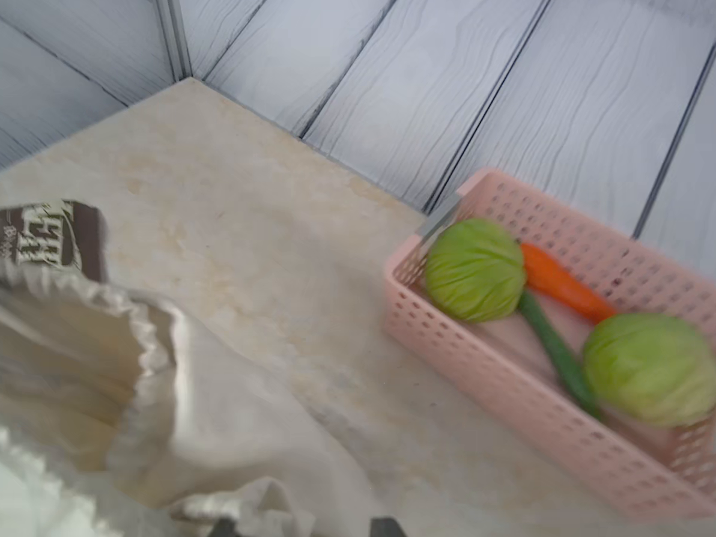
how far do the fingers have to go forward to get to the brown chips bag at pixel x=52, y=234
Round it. 0.34 m.
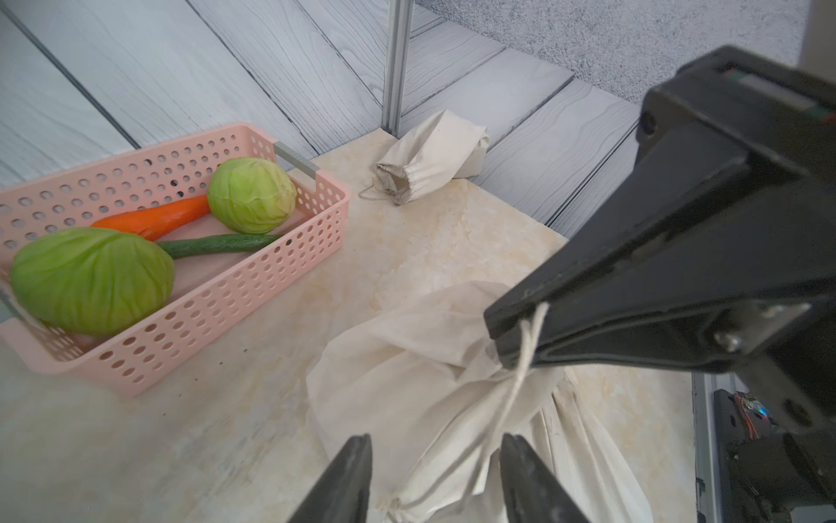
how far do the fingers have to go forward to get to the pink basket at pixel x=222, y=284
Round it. 0.17 m.
